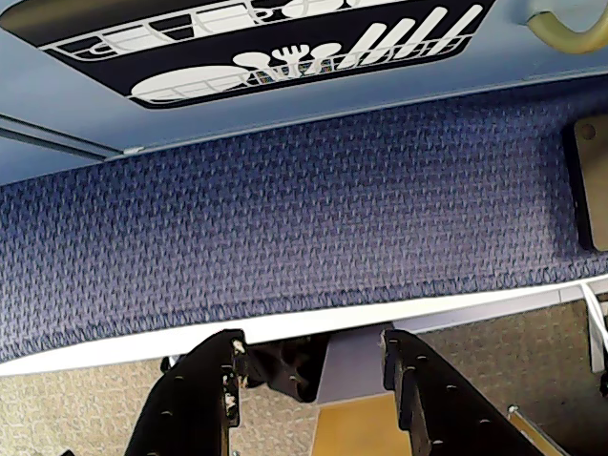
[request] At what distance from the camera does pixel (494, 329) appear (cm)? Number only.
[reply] 84.5
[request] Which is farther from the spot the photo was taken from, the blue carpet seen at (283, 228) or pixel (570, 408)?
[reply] pixel (570, 408)
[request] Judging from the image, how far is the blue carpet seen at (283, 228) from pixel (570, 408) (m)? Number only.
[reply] 0.762
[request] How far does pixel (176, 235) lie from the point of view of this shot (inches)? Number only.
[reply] 10.7
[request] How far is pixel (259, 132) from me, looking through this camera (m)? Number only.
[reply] 0.266
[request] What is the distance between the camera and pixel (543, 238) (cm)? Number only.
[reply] 26.5
